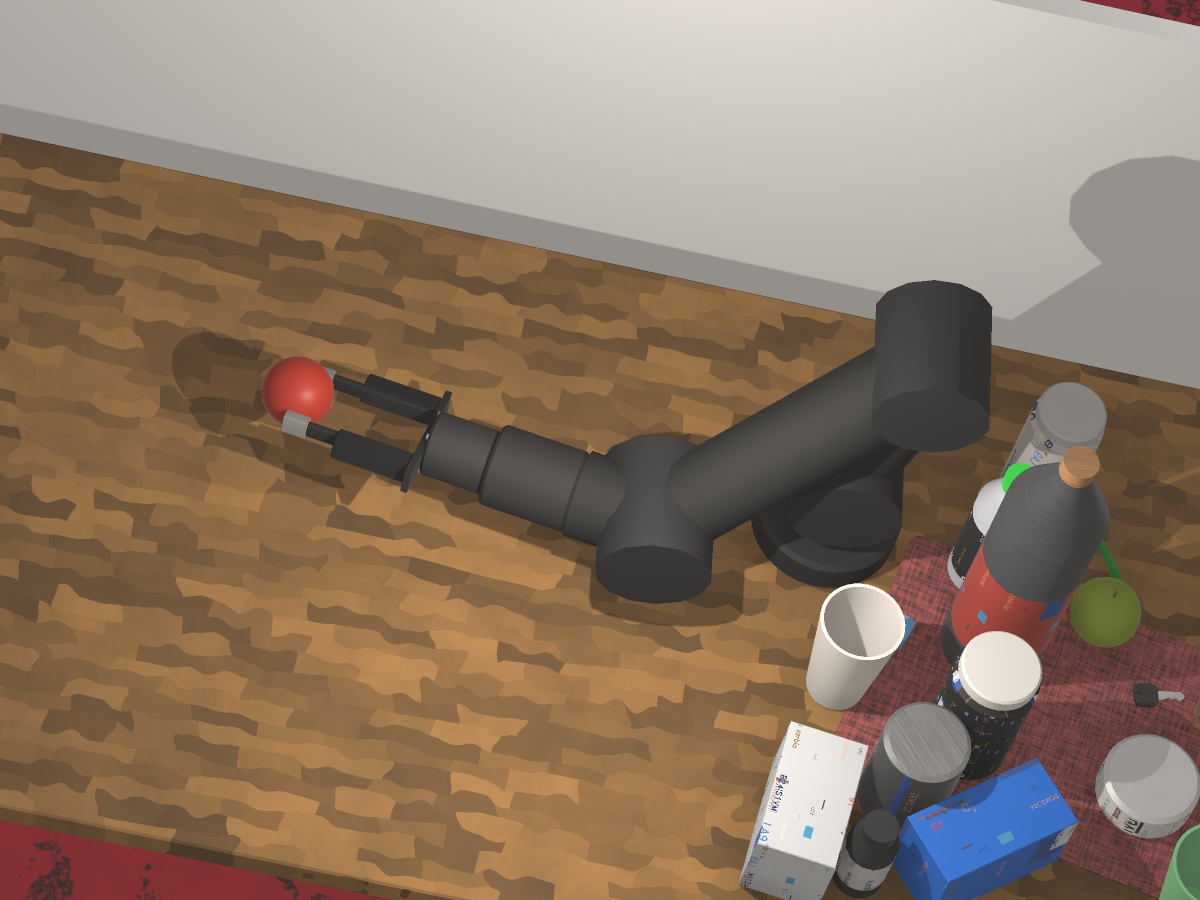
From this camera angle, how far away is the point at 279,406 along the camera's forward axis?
13.077 ft

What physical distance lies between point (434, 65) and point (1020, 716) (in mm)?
782

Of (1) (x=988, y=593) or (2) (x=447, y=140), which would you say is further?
(2) (x=447, y=140)

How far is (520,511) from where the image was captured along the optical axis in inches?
156.63

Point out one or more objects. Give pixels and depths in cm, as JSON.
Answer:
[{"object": "cup", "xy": [852, 644], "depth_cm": 404.8}, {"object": "can", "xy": [1147, 786], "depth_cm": 402.0}]

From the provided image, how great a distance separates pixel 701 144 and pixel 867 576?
0.42 metres

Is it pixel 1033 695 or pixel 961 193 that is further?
pixel 961 193

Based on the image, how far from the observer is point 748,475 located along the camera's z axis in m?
3.93

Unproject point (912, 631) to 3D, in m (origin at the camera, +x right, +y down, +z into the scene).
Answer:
(0.268, 0.156, 4.099)

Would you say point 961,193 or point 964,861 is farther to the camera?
point 961,193

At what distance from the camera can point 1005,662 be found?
3933 mm

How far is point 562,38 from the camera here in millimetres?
4126

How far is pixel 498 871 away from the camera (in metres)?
3.92

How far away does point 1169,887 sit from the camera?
3.94 m

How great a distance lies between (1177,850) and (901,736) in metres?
0.25

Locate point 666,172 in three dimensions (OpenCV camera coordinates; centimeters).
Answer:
(6.0, -24.8, 427.3)

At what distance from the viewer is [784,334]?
423.5 cm

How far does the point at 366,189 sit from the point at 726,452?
585mm
